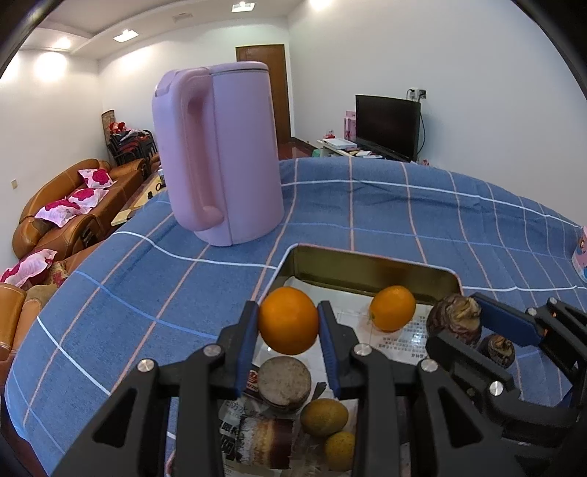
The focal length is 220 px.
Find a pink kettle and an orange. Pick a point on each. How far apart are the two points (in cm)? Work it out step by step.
Pink kettle: pixel (220, 154), depth ≈ 20.4 cm
Orange: pixel (288, 319), depth ≈ 10.4 cm
Difference in the image plane ≈ 14.6 cm
Depth difference = 20.4 - 10.4 = 10.0 cm
Distance = √(difference in the image plane² + depth difference²) = √(14.6² + 10.0²) = 17.7 cm
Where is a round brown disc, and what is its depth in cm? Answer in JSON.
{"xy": [284, 380], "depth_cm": 11.3}
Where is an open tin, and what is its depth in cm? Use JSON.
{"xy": [371, 264], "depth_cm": 17.6}
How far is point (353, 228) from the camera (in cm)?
28.1
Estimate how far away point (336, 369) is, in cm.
7.0
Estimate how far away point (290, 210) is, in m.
0.33
